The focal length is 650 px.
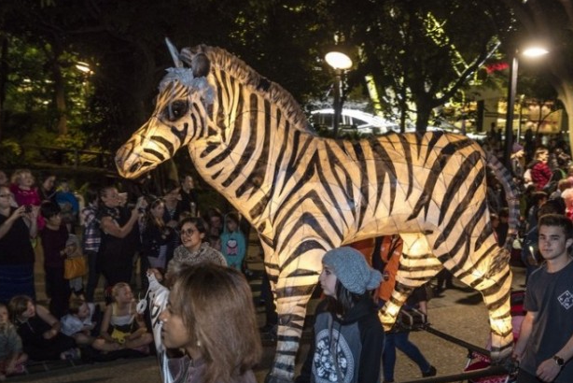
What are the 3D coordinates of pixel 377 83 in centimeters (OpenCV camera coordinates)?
(274, -324, 1958)

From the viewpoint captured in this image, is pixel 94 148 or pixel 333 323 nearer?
pixel 333 323

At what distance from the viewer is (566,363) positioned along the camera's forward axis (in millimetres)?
3805

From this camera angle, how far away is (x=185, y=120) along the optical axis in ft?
15.4

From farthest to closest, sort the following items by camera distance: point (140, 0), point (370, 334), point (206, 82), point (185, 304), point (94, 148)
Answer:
point (94, 148) → point (140, 0) → point (206, 82) → point (370, 334) → point (185, 304)

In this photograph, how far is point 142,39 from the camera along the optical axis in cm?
1407

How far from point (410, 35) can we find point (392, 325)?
1093 cm

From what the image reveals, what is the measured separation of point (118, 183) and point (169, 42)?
11129mm

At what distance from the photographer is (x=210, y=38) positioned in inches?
528

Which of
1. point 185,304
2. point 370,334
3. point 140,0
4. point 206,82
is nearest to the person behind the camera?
point 185,304

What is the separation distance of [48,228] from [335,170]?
410cm

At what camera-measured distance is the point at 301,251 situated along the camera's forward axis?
4745 mm

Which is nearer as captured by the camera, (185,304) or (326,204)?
(185,304)

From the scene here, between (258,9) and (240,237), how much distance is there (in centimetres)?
425

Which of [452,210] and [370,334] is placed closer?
[370,334]

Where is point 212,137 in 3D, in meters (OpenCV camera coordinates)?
(-0.54, -0.39, 4.80)

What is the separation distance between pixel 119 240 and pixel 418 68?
1158 centimetres

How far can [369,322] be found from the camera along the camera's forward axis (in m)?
3.14

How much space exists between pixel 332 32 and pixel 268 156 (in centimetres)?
1134

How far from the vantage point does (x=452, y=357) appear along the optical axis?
21.3 feet

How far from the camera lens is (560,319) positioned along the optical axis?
3.94 metres

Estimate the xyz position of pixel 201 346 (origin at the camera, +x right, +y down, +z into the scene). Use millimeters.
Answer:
(-320, 579, 2422)

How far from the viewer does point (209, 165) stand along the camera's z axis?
4862 mm
